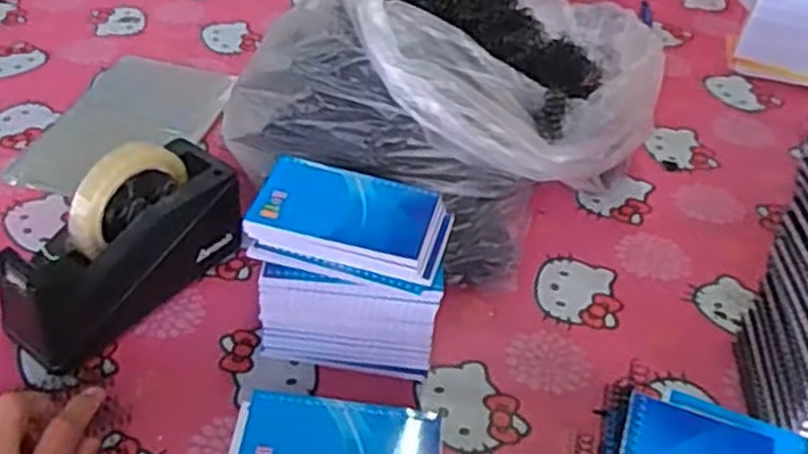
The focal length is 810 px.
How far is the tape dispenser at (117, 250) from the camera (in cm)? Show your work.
Edges: (4, 332), (227, 164)
Actual span ≈ 22.8 cm
Span in the image = √((227 - 4)² + (332 - 164)²) = 279 px
Depth = focal length × actual span / span in the image = 810 × 22.8 / 279 = 66.2 cm
